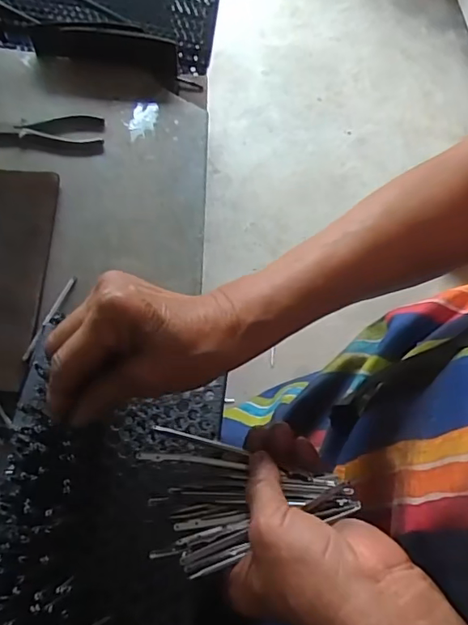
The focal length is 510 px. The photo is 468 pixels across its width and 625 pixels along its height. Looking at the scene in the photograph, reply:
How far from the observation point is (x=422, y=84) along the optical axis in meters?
1.537

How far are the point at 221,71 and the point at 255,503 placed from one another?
1.427 m

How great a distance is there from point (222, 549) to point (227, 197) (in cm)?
103.6

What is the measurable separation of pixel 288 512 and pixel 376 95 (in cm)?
146.5

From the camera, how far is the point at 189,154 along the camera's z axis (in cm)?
60.2

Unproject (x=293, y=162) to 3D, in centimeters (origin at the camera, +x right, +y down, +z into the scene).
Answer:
(15.4, -39.2, 133.4)

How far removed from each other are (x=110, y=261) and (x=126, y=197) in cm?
8.9

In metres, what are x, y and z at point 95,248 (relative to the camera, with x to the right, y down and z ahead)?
(-0.146, -0.068, 0.531)

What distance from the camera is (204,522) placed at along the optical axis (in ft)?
1.006

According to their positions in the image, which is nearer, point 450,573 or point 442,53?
point 450,573

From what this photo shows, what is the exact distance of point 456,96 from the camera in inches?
59.83

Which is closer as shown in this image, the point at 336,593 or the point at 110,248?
the point at 336,593

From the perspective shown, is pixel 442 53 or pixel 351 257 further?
pixel 442 53

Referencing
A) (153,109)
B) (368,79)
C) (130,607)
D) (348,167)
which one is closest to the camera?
(130,607)

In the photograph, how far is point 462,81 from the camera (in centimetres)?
156.4

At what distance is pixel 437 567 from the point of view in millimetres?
262

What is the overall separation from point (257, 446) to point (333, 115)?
1.297 metres

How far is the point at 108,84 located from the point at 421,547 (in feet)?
2.013

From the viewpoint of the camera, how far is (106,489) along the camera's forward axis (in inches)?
13.42

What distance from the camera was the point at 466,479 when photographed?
25.2cm

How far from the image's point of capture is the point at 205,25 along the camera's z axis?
708 millimetres

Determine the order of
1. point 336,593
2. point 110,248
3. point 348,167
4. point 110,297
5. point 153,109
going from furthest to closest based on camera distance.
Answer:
point 348,167, point 153,109, point 110,248, point 110,297, point 336,593

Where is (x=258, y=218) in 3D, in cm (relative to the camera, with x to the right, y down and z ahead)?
(5.8, -22.2, 120.9)
